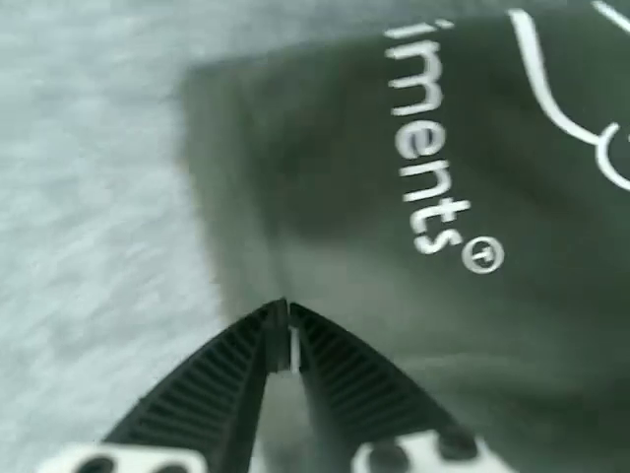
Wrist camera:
distance camera to the surface at (408, 325) (mm): 150
the surface at (171, 357) or the surface at (543, 226) in front: surface at (543, 226)
the surface at (435, 31) depth from viewpoint (mm): 138
the surface at (269, 96) distance from lens (mm): 144
closest to lens, the surface at (31, 223) or the surface at (538, 52): surface at (538, 52)
the surface at (31, 223) → the surface at (269, 96) length (mm): 96
